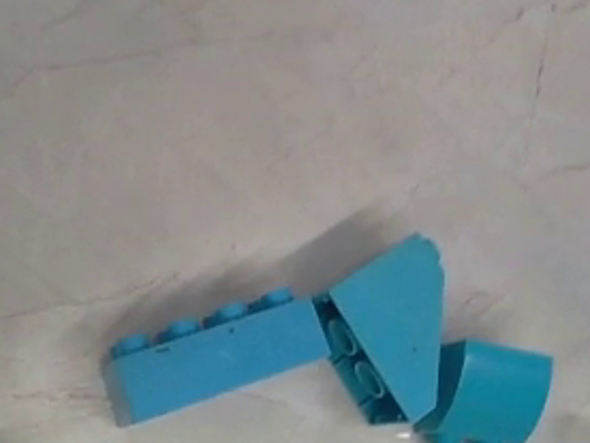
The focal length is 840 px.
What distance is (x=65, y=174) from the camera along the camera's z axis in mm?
274

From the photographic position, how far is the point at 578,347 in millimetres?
322

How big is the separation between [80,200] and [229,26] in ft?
0.288

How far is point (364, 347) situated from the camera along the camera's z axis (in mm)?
260

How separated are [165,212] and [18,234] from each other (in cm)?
4.9

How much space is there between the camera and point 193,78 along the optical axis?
0.299 metres

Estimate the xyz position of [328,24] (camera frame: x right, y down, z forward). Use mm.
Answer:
(12, -75, 324)

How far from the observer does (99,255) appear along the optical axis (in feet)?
0.888

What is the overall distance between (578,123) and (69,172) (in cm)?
20.5

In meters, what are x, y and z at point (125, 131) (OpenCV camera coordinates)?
(-0.059, -0.031, 0.285)

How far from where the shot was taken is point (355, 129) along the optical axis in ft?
1.035

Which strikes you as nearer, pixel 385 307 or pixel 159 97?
pixel 385 307

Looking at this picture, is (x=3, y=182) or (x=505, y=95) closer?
(x=3, y=182)

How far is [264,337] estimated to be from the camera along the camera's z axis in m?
0.250

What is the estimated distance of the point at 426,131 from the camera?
1.067 feet

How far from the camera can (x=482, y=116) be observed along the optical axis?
1.102 ft

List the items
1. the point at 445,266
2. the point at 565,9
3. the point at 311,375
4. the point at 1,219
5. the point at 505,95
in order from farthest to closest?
the point at 565,9, the point at 505,95, the point at 445,266, the point at 311,375, the point at 1,219

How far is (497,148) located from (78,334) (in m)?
0.175

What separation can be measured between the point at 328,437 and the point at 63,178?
123mm

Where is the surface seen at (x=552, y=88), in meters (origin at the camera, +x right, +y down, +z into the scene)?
(0.103, -0.054, 0.351)

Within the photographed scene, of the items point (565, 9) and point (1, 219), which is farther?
point (565, 9)

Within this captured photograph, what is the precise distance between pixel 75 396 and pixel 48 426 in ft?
0.040

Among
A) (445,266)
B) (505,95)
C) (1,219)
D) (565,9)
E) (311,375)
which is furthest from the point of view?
(565,9)
